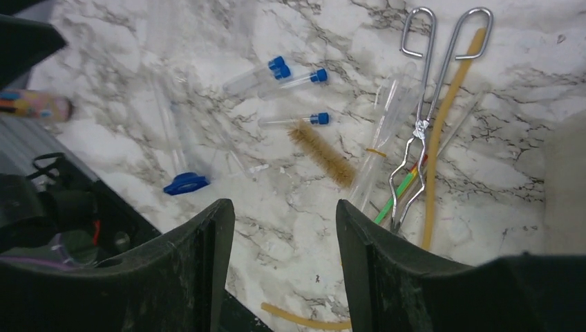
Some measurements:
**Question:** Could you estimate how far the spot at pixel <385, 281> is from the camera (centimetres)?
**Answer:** It's about 6.6 centimetres away.

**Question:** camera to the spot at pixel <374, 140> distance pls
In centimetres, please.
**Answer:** I'd say 31.5 centimetres.

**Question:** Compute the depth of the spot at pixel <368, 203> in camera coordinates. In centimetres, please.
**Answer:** 32.0 centimetres.

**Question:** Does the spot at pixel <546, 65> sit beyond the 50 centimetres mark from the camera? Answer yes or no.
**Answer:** no

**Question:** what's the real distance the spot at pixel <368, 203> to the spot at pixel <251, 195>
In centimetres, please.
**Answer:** My estimate is 14.1 centimetres.

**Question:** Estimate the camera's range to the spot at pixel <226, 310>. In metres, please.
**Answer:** It's 0.383 metres away.

